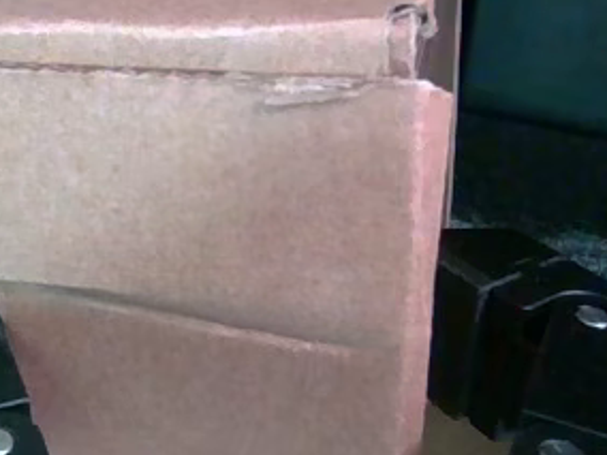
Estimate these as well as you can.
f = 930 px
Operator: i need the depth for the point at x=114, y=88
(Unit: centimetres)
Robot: Maybe 10.3 centimetres.
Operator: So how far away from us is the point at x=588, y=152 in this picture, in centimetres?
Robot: About 44.5 centimetres from the camera.
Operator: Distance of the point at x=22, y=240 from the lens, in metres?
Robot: Somewhere near 0.116 metres.
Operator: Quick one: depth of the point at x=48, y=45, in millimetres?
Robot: I'd estimate 102 millimetres.
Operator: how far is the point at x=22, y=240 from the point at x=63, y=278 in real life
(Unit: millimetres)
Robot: That's roughly 7 millimetres.
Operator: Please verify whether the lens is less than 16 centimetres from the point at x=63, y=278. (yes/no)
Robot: Yes.
